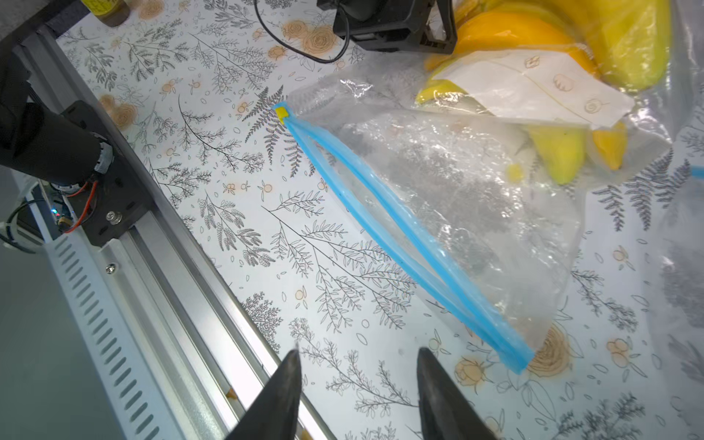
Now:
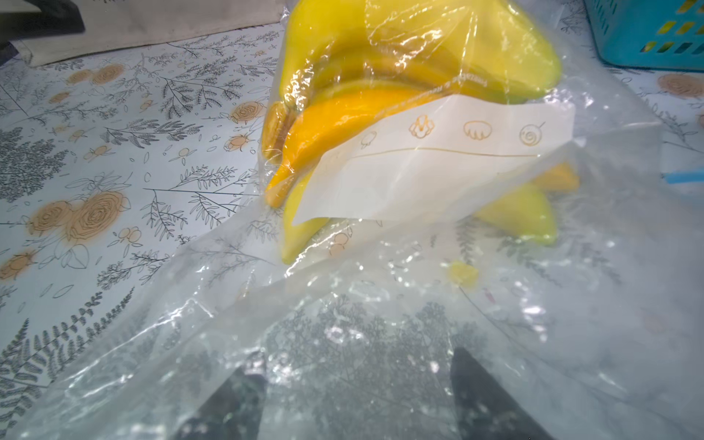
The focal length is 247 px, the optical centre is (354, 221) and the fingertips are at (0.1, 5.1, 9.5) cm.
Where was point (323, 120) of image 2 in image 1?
[492, 26]
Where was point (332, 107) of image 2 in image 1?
[505, 20]
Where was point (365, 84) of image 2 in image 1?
[537, 10]
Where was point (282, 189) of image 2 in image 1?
[438, 62]
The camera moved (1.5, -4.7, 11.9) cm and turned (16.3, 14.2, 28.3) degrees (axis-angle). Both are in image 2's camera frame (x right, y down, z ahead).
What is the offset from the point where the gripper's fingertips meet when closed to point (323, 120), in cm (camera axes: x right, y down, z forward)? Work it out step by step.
In image 1: (492, 26)
Lens distortion: small, but non-square pixels can throw off triangulation
Depth by eye ≈ 15.6 cm
Right of the camera ≈ -2.0 cm
Down from the camera ≈ -6.0 cm
From the fingertips = (right, down, depth) − fingertips = (-2.0, -6.0, 15.6) − (0.1, 5.1, 9.5) = (-2.1, -11.1, 6.1) cm
Would the fingertips close on that exact spot? no
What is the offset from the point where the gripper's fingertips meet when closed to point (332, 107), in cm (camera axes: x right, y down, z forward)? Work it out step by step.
In image 1: (505, 20)
Lens distortion: small, but non-square pixels can throw off triangulation
Depth by eye ≈ 16.0 cm
Right of the camera ≈ -1.4 cm
Down from the camera ≈ -6.9 cm
From the fingertips = (right, down, depth) − fingertips = (-1.4, -6.9, 16.0) − (0.1, 5.1, 9.5) = (-1.5, -12.0, 6.5) cm
Would the fingertips close on that exact spot? no
